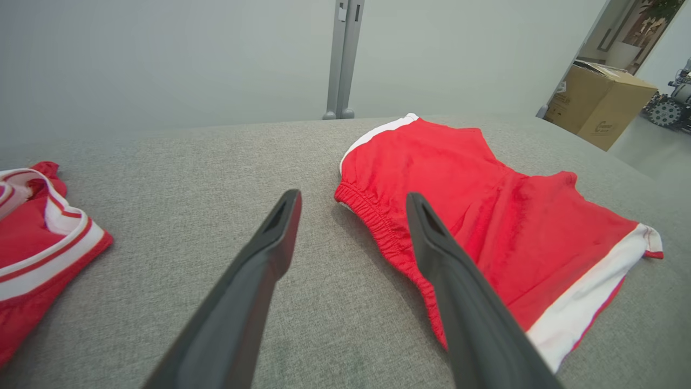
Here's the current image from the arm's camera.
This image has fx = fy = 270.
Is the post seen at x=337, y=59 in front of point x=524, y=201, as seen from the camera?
no
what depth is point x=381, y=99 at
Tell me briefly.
About 28.6 in.
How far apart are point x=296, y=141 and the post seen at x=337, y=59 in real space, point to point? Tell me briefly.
Somewhere around 14.6 in.
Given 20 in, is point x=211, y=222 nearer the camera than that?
yes
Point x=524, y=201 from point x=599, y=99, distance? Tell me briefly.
Approximately 39.8 in.
